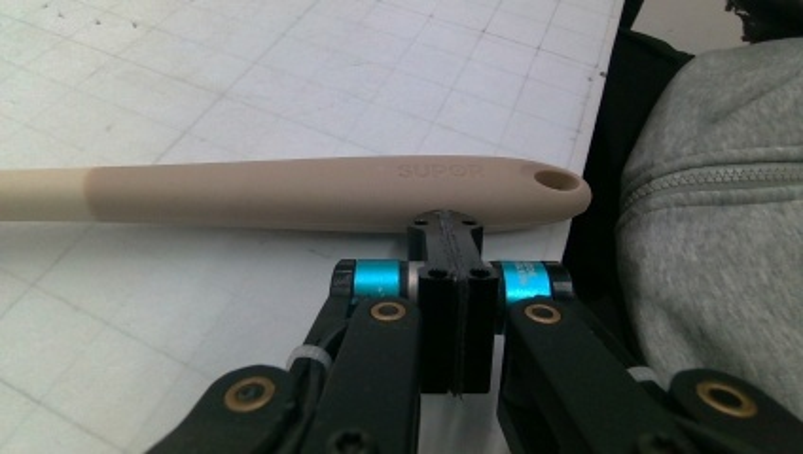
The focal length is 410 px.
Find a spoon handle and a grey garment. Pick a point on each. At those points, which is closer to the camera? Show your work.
Spoon handle: at (313, 193), depth ≈ 9.5 cm
Grey garment: at (720, 235), depth ≈ 17.4 cm
Comparison: 9.5 < 17.4
Closer: spoon handle
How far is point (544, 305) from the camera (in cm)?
7.0
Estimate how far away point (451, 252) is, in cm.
8.1
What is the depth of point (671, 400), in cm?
5.5
